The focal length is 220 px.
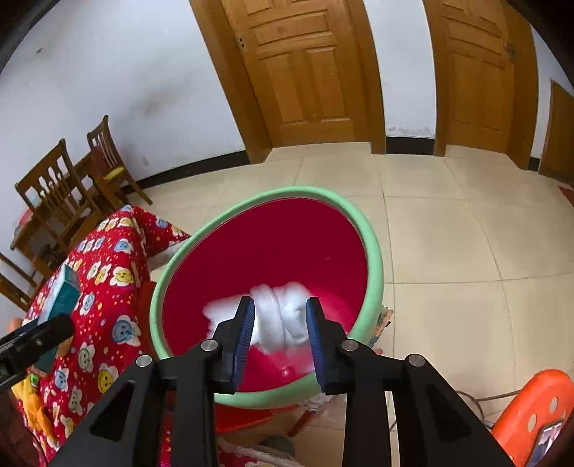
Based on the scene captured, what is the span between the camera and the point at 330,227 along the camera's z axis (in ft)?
0.836

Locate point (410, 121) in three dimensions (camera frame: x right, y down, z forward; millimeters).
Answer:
(801, -776, 1053)

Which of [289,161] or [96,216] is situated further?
[289,161]

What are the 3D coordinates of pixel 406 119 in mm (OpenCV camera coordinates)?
(772, -785, 1052)

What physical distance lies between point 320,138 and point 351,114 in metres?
0.314

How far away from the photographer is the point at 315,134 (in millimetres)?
1510

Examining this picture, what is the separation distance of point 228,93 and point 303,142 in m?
0.691

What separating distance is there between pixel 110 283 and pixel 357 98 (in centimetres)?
162.8

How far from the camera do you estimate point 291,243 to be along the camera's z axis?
32.3cm

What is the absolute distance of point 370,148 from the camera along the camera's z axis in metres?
1.358

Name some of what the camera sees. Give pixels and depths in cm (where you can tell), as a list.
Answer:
- bin (273, 259): 34.6 cm
- orange stool (531, 413)
- white cloth glove (276, 316)

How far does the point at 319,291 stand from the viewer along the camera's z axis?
1.276 ft

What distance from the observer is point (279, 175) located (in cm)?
138.2

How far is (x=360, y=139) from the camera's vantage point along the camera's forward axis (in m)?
1.443

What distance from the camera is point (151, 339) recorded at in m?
0.180

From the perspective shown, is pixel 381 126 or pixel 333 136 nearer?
pixel 381 126

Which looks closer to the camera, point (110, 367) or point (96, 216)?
point (110, 367)

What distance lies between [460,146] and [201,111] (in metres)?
1.958
